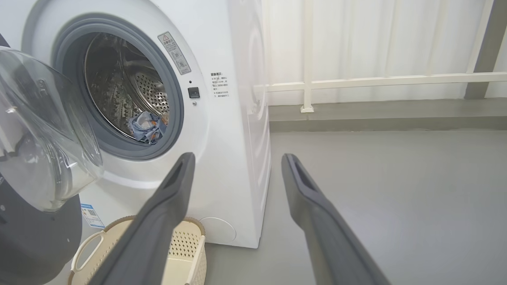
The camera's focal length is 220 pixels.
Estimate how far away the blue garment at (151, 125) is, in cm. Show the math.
Physical size ≈ 8.9 cm
Endpoints: (133, 135), (162, 120)
Apparent size = sqrt((162 - 133)^2 + (135 - 120)^2) = 33 px
Distance from the camera = focal length * physical size / apparent size = 220 * 8.9 / 33 = 59.3 cm
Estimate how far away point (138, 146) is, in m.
0.622
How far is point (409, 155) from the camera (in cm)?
94.8
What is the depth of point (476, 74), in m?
1.064
